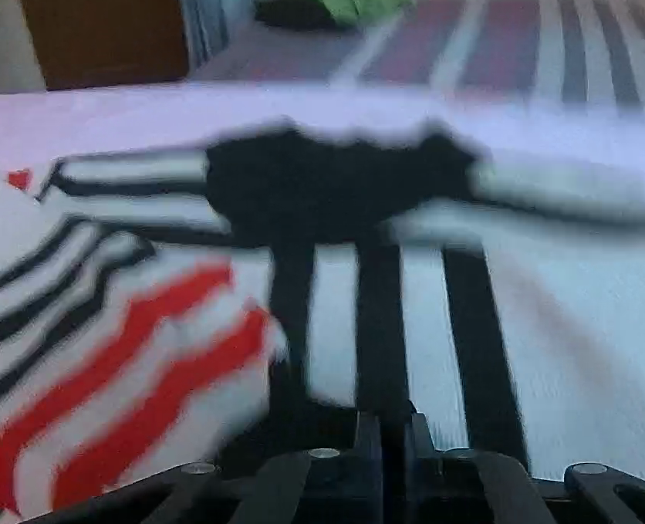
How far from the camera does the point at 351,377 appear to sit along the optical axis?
0.202 metres

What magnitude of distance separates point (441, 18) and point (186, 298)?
4.082 feet

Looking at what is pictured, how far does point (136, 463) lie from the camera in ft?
0.595

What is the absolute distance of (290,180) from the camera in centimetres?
30.9

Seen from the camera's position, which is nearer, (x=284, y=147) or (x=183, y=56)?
(x=284, y=147)

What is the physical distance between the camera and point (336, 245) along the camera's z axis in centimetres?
26.2

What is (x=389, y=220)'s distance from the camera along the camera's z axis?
27.1 cm

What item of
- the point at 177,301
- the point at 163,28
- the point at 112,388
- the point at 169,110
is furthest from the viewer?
the point at 163,28

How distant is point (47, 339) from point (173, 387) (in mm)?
77

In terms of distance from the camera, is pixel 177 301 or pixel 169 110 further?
pixel 169 110

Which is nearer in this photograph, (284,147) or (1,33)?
(284,147)

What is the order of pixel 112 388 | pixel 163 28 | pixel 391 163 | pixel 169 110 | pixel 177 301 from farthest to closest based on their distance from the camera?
1. pixel 163 28
2. pixel 169 110
3. pixel 391 163
4. pixel 177 301
5. pixel 112 388

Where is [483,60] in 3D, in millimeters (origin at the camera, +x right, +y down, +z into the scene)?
(309, -403, 1061)

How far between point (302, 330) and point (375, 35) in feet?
3.764

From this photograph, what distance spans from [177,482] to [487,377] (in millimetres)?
136

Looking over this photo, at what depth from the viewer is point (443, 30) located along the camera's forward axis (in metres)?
1.214

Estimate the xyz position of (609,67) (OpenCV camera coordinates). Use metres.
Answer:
(0.552, -0.394, 0.987)

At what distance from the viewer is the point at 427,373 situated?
0.654ft

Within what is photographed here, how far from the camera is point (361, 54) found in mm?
1152

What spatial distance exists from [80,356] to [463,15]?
1312 millimetres

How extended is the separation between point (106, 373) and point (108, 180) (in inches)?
6.59

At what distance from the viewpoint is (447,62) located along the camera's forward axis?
106.6 cm

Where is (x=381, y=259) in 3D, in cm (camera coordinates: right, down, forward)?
(2.6, -0.1, 25.1)
